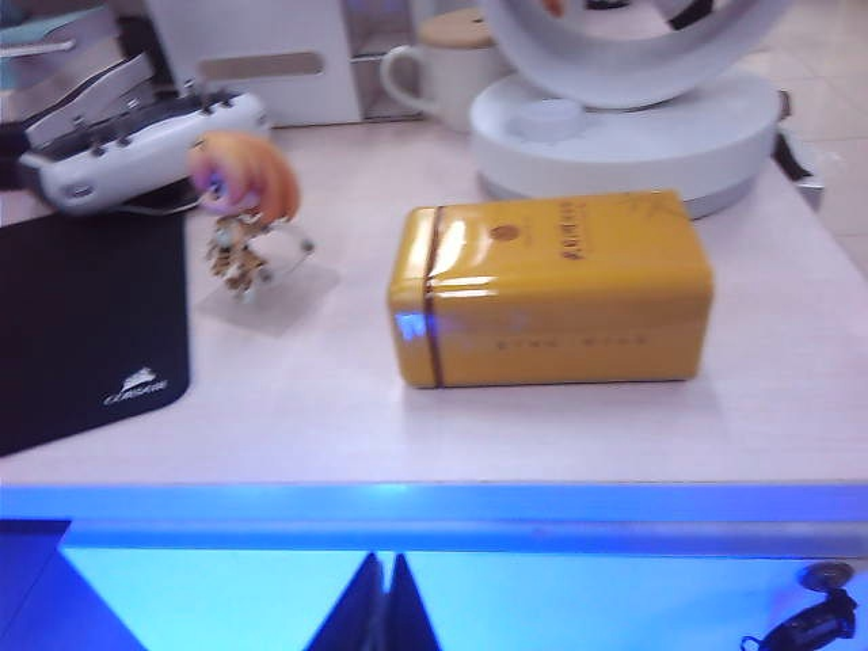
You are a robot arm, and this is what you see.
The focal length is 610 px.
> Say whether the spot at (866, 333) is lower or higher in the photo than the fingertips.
Higher.
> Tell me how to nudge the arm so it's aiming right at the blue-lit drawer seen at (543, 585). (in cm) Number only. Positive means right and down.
[+5.6, +18.8]
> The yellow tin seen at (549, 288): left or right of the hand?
right
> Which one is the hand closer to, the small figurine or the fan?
small figurine
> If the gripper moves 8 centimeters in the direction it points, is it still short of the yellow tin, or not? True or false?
True.
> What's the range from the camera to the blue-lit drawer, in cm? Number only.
30.5
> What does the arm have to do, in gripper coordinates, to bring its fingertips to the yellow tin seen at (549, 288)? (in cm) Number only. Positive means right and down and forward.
[+5.0, +3.8, +16.2]
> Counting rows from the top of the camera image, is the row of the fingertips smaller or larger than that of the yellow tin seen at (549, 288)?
Larger.
